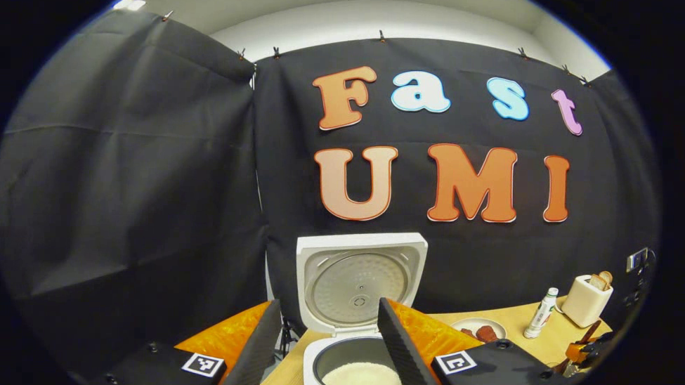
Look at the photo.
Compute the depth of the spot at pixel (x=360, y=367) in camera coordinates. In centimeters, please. 37.6
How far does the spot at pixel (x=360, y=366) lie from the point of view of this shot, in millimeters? 377
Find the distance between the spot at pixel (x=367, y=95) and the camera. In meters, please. 0.852
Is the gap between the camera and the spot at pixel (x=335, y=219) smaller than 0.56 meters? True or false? False
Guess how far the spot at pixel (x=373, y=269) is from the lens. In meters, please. 0.379
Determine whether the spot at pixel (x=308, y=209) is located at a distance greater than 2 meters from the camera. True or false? False
